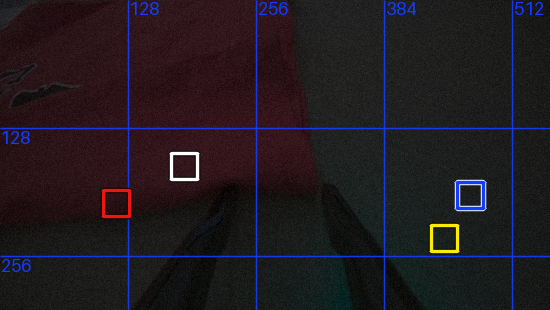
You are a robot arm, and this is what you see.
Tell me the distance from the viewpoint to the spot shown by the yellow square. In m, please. 0.093 meters.
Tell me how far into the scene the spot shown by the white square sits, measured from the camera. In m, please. 0.108 meters.
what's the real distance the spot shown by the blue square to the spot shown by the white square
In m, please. 0.141 meters.
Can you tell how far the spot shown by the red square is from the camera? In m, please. 0.104 meters.
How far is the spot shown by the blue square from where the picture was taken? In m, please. 0.099 meters.
